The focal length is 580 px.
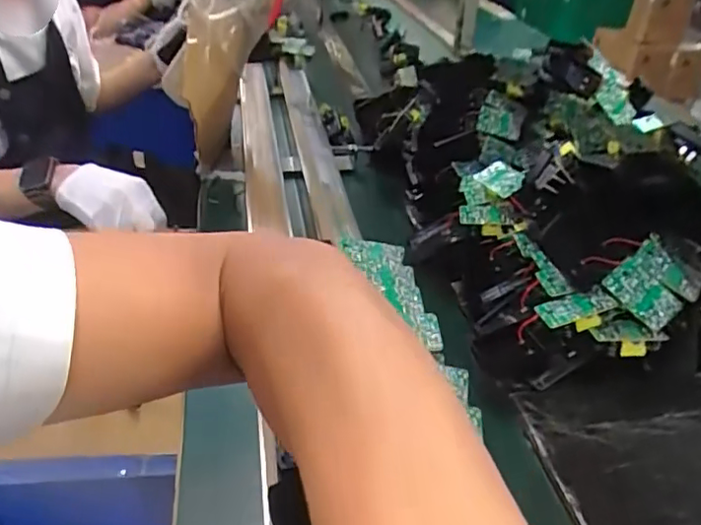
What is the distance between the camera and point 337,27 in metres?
1.419

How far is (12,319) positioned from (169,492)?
1.182 ft

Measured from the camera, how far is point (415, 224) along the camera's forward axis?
29.36 inches

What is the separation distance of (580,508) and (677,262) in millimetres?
251

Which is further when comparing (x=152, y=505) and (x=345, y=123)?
(x=345, y=123)

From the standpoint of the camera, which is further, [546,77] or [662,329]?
[546,77]

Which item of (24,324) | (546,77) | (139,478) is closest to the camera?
(24,324)

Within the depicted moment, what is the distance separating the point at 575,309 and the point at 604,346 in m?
0.041

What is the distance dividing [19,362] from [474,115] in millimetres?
738

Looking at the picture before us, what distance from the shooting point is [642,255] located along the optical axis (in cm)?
52.7

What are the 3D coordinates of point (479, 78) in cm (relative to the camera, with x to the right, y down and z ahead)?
(19.9, -28.3, 91.1)

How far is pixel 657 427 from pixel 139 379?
442mm

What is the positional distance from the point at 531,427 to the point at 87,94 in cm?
87.8

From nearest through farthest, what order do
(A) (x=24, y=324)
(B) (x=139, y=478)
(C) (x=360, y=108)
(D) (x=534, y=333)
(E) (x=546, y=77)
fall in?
(A) (x=24, y=324)
(B) (x=139, y=478)
(D) (x=534, y=333)
(E) (x=546, y=77)
(C) (x=360, y=108)

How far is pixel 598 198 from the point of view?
59.6 cm

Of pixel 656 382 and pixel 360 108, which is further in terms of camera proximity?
pixel 360 108

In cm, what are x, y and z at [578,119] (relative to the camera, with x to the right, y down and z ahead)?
(32.5, -20.3, 84.2)

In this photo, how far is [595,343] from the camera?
50.9cm

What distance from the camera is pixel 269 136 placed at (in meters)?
0.850

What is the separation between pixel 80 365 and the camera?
219mm

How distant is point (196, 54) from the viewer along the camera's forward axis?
74.6 centimetres

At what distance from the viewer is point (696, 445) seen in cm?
47.6

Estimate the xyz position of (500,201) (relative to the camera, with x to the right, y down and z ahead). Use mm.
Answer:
(167, -67, 651)
